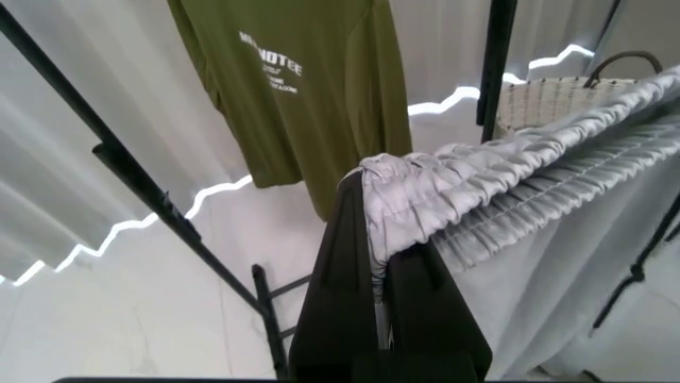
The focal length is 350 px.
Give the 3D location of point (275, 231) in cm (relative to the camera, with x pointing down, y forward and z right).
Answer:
(14.4, 130.8, -23.4)

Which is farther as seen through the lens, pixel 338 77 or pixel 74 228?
pixel 74 228

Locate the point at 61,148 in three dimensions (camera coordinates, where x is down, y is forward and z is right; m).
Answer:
(-0.153, 1.172, -0.946)

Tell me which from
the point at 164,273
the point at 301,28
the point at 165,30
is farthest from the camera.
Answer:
the point at 164,273

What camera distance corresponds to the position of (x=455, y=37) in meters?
1.410

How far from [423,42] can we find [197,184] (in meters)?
1.094

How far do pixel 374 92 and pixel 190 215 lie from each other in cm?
120.9

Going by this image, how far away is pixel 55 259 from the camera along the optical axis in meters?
1.387

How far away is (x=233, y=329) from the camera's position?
1.082m

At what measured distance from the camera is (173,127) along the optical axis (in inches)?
49.66

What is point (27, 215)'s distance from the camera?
49.11 inches

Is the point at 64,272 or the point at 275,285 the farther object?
the point at 64,272

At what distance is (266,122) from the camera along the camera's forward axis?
27.38 inches

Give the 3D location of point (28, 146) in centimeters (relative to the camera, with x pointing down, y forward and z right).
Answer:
(-15.4, 112.5, -101.6)

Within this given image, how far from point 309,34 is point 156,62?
2.826ft

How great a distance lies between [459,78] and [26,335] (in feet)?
6.444

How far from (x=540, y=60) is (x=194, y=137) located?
1620mm

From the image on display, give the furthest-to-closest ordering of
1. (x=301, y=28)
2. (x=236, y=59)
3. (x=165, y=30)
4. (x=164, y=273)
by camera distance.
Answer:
(x=164, y=273), (x=165, y=30), (x=236, y=59), (x=301, y=28)

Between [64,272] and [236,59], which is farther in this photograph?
[64,272]

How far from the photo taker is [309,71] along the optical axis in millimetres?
504

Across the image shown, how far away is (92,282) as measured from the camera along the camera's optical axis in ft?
4.300

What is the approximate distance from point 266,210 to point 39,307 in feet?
2.967

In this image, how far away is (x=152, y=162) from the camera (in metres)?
1.300
